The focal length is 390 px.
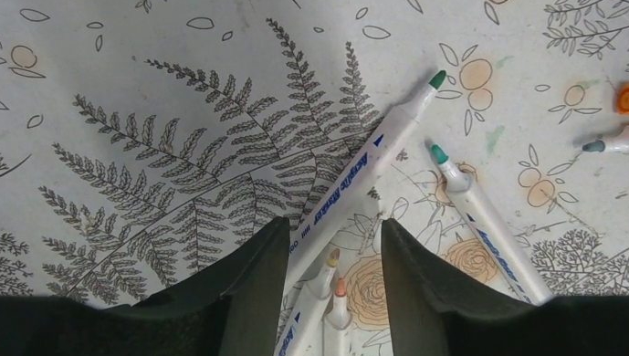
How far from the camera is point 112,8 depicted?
13.1cm

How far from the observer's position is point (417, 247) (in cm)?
10.8

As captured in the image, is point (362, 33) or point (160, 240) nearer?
point (362, 33)

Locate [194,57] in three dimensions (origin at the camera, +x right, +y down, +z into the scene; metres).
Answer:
(-0.041, -0.041, 0.137)

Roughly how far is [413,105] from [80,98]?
0.379ft

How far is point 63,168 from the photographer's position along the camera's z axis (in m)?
0.15

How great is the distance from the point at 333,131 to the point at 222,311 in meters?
0.09

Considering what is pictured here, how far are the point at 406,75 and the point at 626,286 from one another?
154mm

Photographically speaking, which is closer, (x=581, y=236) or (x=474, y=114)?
(x=474, y=114)

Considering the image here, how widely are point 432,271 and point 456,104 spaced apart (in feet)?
0.26

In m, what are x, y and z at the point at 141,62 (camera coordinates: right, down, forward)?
(-0.059, -0.039, 0.137)

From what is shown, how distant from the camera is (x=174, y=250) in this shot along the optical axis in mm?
161

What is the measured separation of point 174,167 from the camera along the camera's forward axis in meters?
0.15

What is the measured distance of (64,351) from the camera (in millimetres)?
35

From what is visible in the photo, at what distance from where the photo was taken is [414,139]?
0.15 metres

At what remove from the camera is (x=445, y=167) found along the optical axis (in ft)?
0.48
